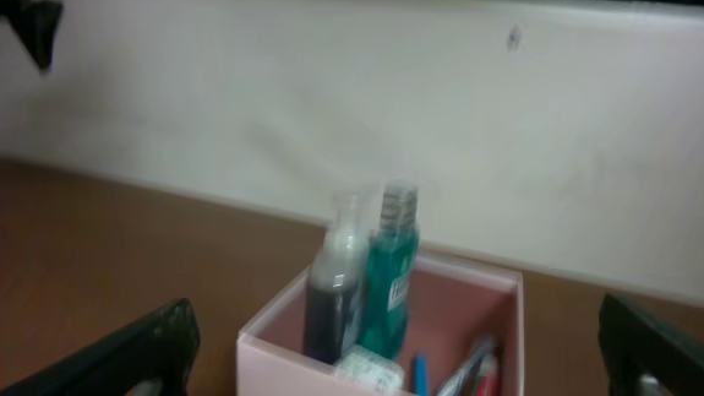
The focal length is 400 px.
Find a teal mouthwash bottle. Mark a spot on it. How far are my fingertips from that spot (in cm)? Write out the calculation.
Where the fingertips would meet: pixel (387, 320), depth ~ 9.5 cm
Teal mouthwash bottle: pixel (396, 242), depth ~ 34.7 cm
Forward = object depth - fingertip depth = 34.7 - 9.5 = 25.2 cm
Right of the fingertips ~ 0.7 cm
Down from the fingertips ~ 2.4 cm
Total distance = sqrt(forward**2 + right**2 + down**2) = sqrt(25.2**2 + 0.7**2 + 2.4**2) = 25.3 cm
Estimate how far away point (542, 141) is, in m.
0.58
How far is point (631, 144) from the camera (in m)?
0.55
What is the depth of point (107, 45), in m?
0.72
